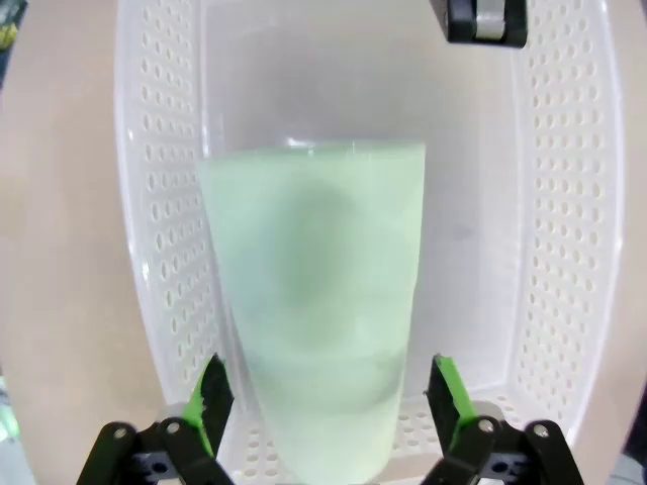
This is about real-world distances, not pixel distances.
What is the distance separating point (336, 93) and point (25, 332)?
28.2 cm

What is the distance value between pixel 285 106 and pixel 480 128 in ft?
0.397

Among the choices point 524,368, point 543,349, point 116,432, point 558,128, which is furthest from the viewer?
point 524,368

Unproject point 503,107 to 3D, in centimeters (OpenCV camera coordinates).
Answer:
(11.5, -9.5, 20.7)

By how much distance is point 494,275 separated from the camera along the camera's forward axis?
219 mm

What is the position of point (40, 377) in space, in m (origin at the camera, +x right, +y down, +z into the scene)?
(-0.224, 0.097, 0.212)

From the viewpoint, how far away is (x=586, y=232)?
0.502ft

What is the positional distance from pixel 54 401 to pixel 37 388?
0.018 m

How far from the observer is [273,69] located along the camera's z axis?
199 mm

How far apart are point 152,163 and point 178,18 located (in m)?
0.083

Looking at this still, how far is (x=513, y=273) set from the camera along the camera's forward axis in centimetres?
22.0

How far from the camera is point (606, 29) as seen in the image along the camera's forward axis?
111 mm

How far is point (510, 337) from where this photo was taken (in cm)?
22.5

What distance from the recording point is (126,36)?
0.343 ft

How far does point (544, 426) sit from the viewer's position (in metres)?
0.082

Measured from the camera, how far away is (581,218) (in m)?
0.157

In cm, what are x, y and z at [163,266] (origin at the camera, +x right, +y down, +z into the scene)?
(-6.8, 0.5, 14.2)

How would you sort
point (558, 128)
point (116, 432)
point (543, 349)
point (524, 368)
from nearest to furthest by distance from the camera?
point (116, 432), point (558, 128), point (543, 349), point (524, 368)

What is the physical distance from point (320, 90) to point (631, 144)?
251 millimetres

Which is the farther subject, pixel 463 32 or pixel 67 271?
pixel 67 271

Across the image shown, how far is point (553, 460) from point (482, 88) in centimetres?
21.3

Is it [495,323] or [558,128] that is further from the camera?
[495,323]

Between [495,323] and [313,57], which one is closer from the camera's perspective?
[313,57]
